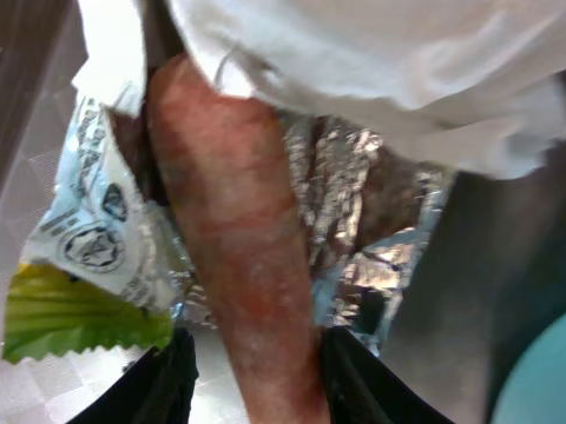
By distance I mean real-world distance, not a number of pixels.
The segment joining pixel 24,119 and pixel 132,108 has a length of 0.046 metres.
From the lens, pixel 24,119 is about 0.090 metres away.
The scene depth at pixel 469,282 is 0.113 metres.
